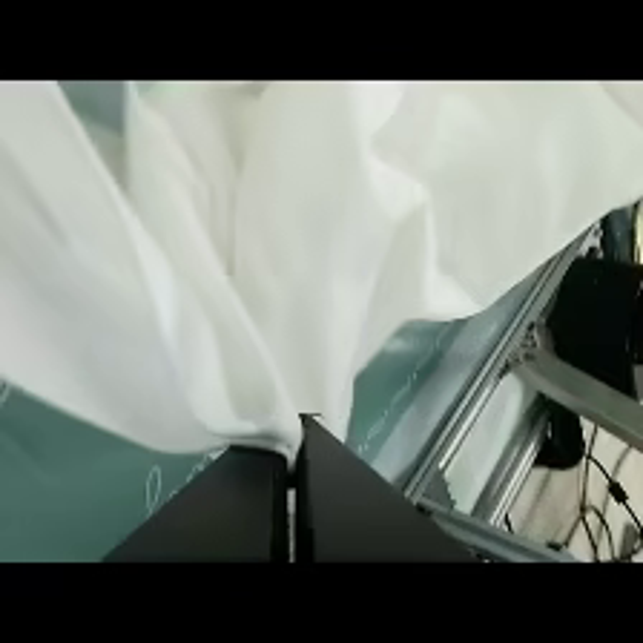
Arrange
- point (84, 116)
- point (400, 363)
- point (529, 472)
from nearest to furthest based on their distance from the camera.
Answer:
1. point (84, 116)
2. point (400, 363)
3. point (529, 472)

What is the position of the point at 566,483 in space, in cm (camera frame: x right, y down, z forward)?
(31.1, 17.6, 80.2)

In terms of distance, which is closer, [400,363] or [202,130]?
[202,130]

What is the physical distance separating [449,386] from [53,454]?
0.344 metres

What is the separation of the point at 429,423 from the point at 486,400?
85 mm

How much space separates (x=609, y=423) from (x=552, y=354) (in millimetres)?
92

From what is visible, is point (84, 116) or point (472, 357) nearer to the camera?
point (84, 116)

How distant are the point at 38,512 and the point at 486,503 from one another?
460mm

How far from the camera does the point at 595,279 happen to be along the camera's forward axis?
0.637m

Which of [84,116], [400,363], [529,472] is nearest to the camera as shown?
[84,116]

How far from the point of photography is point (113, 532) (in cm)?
34.8

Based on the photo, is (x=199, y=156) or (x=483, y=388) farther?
(x=483, y=388)

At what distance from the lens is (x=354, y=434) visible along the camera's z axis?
0.481 meters

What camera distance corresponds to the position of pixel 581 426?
28.17 inches

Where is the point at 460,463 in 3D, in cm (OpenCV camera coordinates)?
(14.0, 11.4, 60.0)

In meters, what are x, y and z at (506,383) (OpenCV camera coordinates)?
(0.190, 0.047, 0.632)

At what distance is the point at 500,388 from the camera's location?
2.056 ft

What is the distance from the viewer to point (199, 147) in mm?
307

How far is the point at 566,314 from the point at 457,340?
14.1 cm

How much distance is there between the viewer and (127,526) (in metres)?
0.353

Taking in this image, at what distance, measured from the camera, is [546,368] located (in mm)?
600

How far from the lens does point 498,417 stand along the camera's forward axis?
635mm

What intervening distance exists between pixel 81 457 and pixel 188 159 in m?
0.147
